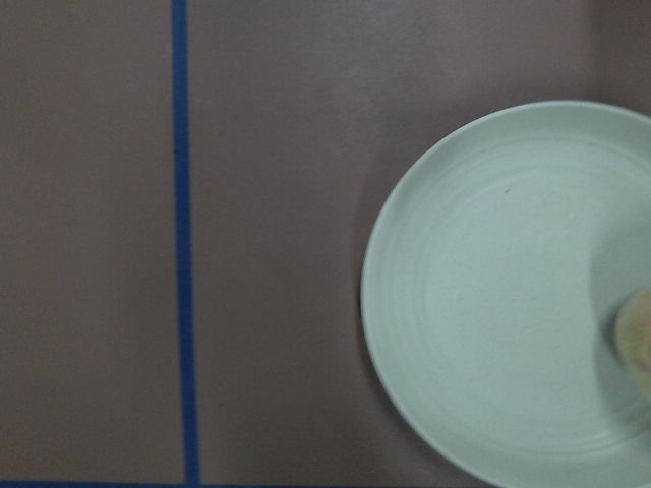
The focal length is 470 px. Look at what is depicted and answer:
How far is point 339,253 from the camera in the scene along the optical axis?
29.6 cm

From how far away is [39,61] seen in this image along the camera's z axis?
300 millimetres

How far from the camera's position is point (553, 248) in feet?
0.94

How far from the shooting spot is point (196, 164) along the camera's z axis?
298 millimetres

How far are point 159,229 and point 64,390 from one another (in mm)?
123

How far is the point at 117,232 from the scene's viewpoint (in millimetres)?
301

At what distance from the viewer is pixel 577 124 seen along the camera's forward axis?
0.894 ft

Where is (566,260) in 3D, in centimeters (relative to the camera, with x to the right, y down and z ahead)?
(14.7, 1.1, 28.6)

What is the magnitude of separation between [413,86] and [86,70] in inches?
8.18

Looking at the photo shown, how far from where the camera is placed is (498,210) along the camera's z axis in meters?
0.29

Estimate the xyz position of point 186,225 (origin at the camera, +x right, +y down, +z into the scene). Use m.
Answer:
(-0.089, -0.011, 0.300)

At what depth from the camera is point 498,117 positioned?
0.27 m

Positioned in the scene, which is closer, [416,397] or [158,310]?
[416,397]

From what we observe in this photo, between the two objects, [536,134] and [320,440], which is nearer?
[536,134]

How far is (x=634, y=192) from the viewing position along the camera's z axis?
0.28m

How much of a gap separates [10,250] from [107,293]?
0.07 meters

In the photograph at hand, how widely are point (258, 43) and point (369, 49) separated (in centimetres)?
7.0

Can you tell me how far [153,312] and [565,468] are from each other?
0.27m

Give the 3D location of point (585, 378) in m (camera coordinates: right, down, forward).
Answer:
(0.159, 0.084, 0.286)

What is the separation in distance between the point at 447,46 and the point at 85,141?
236 mm
